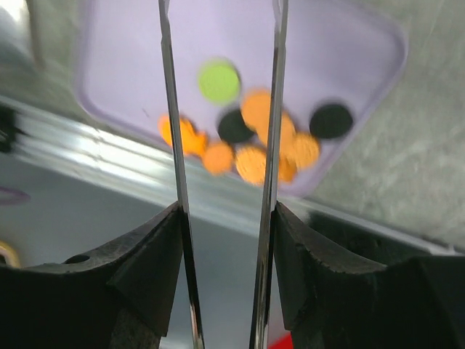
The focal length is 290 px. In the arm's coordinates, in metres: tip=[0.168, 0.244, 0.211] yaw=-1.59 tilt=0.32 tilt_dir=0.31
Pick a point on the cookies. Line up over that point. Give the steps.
Cookies: at (251, 164)
Where the gripper would land: (253, 94)
Offset right in the picture: about -0.001 m
Offset up in the picture: about -0.081 m
Picture right, in the arm's axes = (cos(yaw), sin(yaw)) = (cos(-1.59), sin(-1.59)) = (-0.019, -1.000)
Picture up, in the arm's axes = (-sin(yaw), cos(yaw)) = (1.000, -0.019)
Move = offset right * picture right + offset up * picture up = -0.001 * (-0.019, -1.000) + (-0.081) * (1.000, -0.019) = (-0.081, 0.003) m
Target = tip + move = (0.168, 0.244) + (-0.081, 0.003) = (0.087, 0.247) m
Distance to move = sqrt((-0.081)^2 + 0.003^2) = 0.081 m
Already lined up (within 0.02 m)? 0.081 >= 0.02, so no
